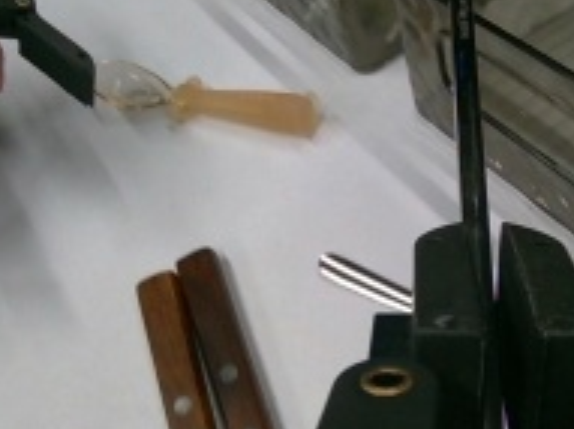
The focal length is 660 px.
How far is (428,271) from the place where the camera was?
0.284 ft

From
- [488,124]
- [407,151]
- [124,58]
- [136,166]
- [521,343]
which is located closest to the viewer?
[521,343]

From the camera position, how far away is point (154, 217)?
1.011 ft

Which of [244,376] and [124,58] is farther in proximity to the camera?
[124,58]

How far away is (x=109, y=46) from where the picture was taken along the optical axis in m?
0.414

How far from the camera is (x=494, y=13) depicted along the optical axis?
29.7 centimetres

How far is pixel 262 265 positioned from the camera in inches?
10.66

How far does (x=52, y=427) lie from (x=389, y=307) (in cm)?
12.8

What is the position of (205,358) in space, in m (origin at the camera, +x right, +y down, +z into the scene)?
(-0.027, 0.051, 0.240)

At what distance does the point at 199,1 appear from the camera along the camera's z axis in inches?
16.59

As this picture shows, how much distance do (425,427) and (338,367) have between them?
173 mm

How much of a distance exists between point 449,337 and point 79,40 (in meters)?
0.400

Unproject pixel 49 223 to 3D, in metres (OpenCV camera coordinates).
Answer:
(-0.106, 0.004, 0.327)

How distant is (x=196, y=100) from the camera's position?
33.8 centimetres

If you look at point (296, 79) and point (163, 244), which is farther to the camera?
point (296, 79)

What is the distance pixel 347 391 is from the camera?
6.8 cm

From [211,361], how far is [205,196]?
0.093 meters

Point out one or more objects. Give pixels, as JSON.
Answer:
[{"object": "thin dark metal utensil", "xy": [470, 106]}]
